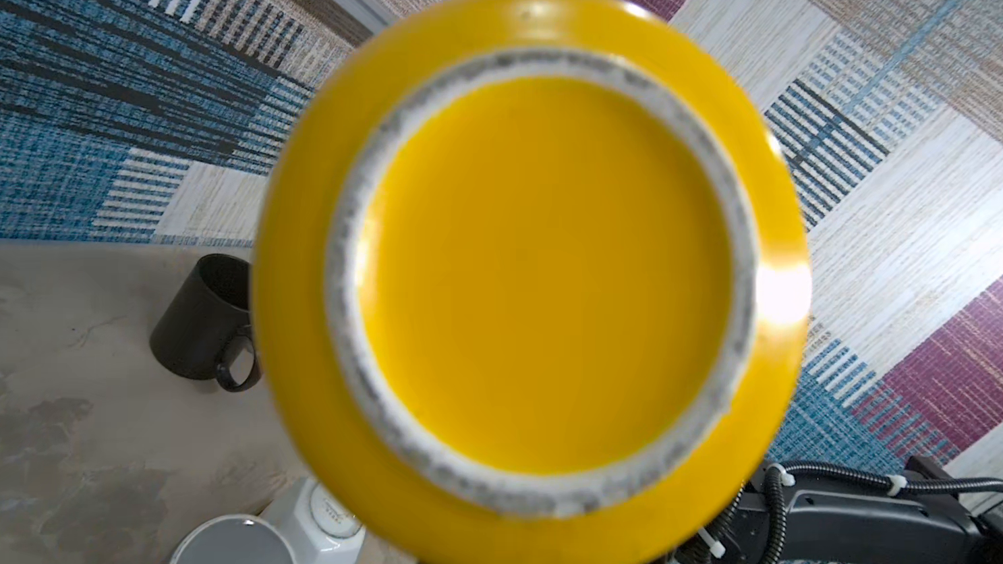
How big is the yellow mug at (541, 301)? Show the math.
Actual span ≈ 7.0 cm
Opposite edges: (367, 42), (695, 529)
Span in pixels = √((695 − 367)² + (529 − 42)²) = 587 px
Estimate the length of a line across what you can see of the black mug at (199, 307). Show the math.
Actual span ≈ 11.6 cm
Opposite edges: (195, 264), (207, 379)
Span in pixels = √((207 − 195)² + (379 − 264)²) = 116 px
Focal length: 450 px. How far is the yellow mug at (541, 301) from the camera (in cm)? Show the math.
Distance = focal length × actual span / span in pixels = 450 × 7.0 / 587 = 5.4 cm
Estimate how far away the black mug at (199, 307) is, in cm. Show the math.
Distance = focal length × actual span / span in pixels = 450 × 11.6 / 116 = 45.0 cm
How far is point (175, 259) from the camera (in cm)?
57.3
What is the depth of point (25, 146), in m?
0.42
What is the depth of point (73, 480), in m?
0.34
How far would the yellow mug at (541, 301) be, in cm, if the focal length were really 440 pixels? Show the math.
Distance = focal length × actual span / span in pixels = 440 × 7.0 / 587 = 5.2 cm
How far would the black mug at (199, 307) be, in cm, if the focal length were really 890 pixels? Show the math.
Distance = focal length × actual span / span in pixels = 890 × 11.6 / 116 = 89.0 cm
